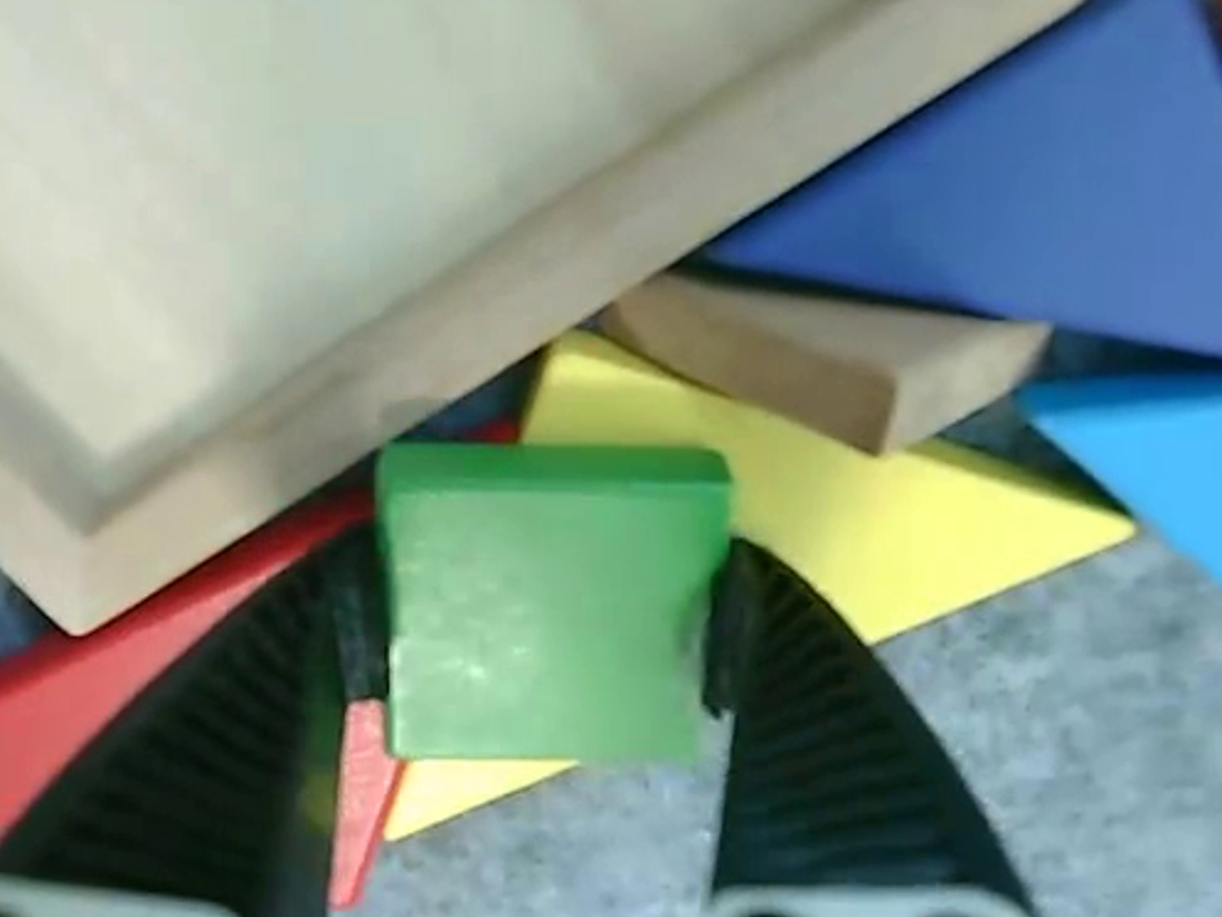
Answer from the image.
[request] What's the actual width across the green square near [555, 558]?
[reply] 0.032 m.
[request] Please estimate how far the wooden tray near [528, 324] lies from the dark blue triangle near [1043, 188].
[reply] 0.049 m.
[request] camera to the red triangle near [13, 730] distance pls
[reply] 0.128 m.
